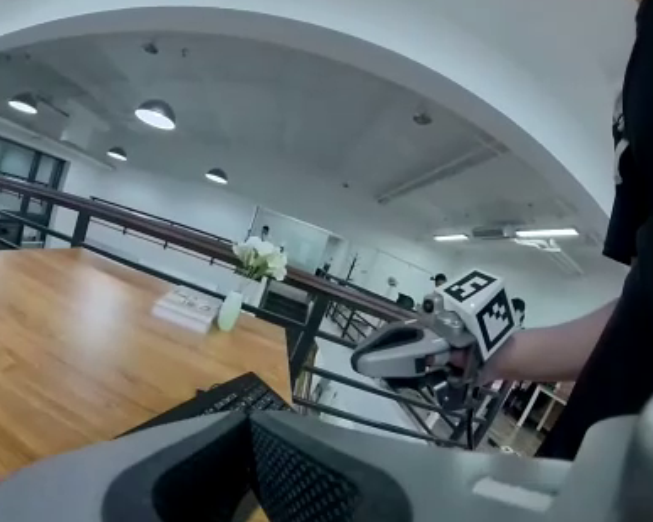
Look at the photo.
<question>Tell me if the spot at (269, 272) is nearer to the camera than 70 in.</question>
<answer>yes</answer>
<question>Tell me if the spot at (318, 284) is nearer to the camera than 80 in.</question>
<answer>yes</answer>
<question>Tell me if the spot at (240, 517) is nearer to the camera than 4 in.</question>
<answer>no</answer>
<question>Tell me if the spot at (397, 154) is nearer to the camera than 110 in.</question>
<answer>no</answer>
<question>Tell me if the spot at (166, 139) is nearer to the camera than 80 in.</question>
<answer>no</answer>
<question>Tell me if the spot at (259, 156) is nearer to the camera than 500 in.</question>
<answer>yes</answer>
